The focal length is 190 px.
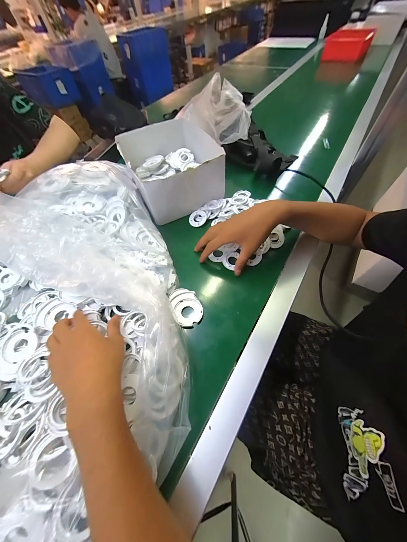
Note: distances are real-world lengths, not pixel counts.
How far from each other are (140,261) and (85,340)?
161 millimetres

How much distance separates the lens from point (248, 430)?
0.36 meters

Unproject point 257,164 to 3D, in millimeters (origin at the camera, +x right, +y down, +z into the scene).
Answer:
(149, -293, 515)

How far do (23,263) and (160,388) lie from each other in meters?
0.32

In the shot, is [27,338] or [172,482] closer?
[172,482]

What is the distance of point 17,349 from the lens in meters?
0.31

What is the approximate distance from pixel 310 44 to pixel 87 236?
1.96 m

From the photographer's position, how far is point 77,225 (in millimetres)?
377

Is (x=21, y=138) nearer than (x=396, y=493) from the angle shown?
No

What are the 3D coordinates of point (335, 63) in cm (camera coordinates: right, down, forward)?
(72.0, -113.3, 102.0)

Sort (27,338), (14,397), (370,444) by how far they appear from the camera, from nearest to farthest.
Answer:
(370,444) → (14,397) → (27,338)

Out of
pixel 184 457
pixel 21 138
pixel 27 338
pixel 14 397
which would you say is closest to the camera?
pixel 184 457

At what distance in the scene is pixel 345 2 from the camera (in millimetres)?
1042

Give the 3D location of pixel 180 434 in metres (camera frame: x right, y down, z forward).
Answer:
(-0.027, 0.197, 0.226)

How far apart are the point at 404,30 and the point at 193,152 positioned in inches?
62.51

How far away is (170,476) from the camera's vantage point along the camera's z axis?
0.713 ft

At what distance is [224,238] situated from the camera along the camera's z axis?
0.34 m

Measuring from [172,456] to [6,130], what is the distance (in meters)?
1.02

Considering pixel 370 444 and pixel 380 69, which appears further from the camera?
pixel 380 69

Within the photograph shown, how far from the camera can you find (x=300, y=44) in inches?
51.14

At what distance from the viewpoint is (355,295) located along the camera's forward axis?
1.24 metres

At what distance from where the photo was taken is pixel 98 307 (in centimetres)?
34.4

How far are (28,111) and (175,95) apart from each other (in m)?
0.67
